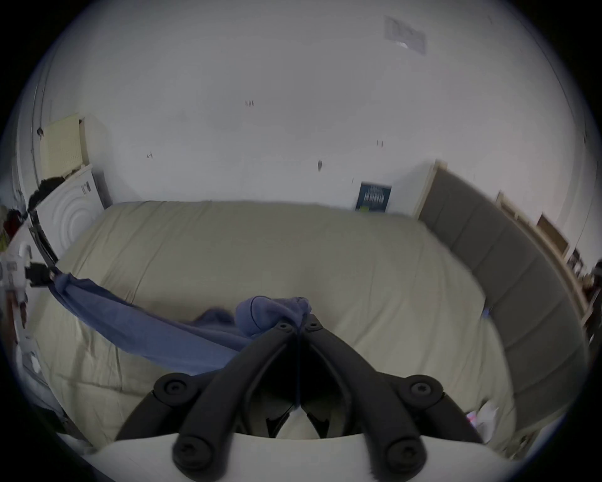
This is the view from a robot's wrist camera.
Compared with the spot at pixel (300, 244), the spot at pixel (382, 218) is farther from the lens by 0.137 m.
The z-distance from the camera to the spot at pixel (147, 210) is 0.713 m.
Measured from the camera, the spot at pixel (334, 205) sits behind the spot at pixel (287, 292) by 0.510 m.
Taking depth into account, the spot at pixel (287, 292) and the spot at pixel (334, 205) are 0.630 m apart.
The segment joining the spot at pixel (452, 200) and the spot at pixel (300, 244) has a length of 0.670 m.
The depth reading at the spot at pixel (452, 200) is 0.565 m.
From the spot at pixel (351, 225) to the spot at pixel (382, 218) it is 0.158 m.
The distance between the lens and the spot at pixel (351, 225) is 0.633 m.
